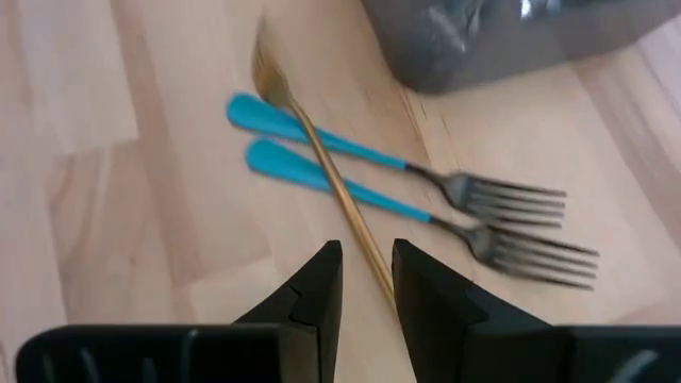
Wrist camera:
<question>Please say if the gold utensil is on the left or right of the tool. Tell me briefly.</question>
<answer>Pretty sure it's left.</answer>
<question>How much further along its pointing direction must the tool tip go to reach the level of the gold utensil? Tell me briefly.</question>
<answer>10.1 centimeters in the pointing direction.</answer>
